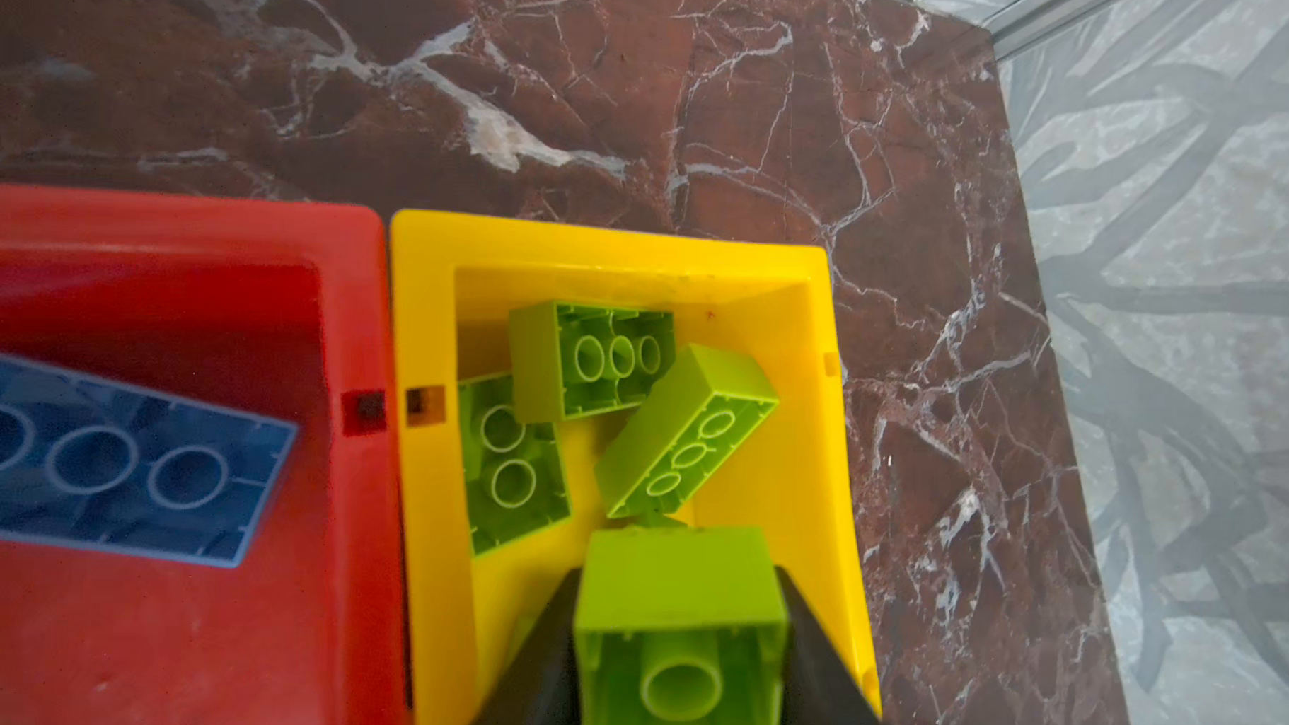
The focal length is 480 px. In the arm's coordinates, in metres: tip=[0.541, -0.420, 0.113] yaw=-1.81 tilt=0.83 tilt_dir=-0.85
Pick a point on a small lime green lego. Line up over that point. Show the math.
Small lime green lego: pixel (511, 457)
Going straight down, the gripper lands at: (672, 600)
Gap right in the picture ≈ -0.015 m
Gap up in the picture ≈ 0.022 m
Picture right, in the arm's axes = (cos(yaw), sin(yaw)) = (cos(-1.81), sin(-1.81)) = (-0.237, -0.972)
Picture up, in the arm's axes = (-sin(yaw), cos(yaw)) = (0.972, -0.237)
Move = gap right × picture right + gap up × picture up = -0.015 × (-0.237, -0.972) + 0.022 × (0.972, -0.237) = (0.025, 0.009) m
Goal = tip + move = (0.541, -0.420) + (0.025, 0.009) = (0.566, -0.411) m
Length of the move = √(0.025² + 0.009²) = 0.027 m
Already lined up (within 0.02 m)? 0.027 ≥ 0.02, so no
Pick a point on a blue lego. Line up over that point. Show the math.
Blue lego: pixel (139, 472)
Going straight down, the gripper lands at: (672, 600)
Gap right in the picture ≈ -0.096 m
Gap up in the picture ≈ 0.022 m
Picture right, in the arm's axes = (cos(yaw), sin(yaw)) = (cos(-1.81), sin(-1.81)) = (-0.237, -0.972)
Picture up, in the arm's axes = (-sin(yaw), cos(yaw)) = (0.972, -0.237)
Move = gap right × picture right + gap up × picture up = -0.096 × (-0.237, -0.972) + 0.022 × (0.972, -0.237) = (0.044, 0.088) m
Goal = tip + move = (0.541, -0.420) + (0.044, 0.088) = (0.585, -0.332) m
Length of the move = √(0.044² + 0.088²) = 0.098 m
Already lined up (within 0.02 m)? 0.098 ≥ 0.02, so no
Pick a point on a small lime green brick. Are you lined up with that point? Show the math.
Small lime green brick: pixel (714, 398)
Going straight down, the gripper lands at: (672, 600)
Gap right in the picture ≈ 0.036 m
Gap up in the picture ≈ 0.039 m
Picture right, in the arm's axes = (cos(yaw), sin(yaw)) = (cos(-1.81), sin(-1.81)) = (-0.237, -0.972)
Picture up, in the arm's axes = (-sin(yaw), cos(yaw)) = (0.972, -0.237)
Move = gap right × picture right + gap up × picture up = 0.036 × (-0.237, -0.972) + 0.039 × (0.972, -0.237) = (0.029, -0.044) m
Goal = tip + move = (0.541, -0.420) + (0.029, -0.044) = (0.570, -0.464) m
Length of the move = √(0.029² + (-0.044)²) = 0.053 m
Lined up (within 0.02 m)? 0.053 ≥ 0.02, so no
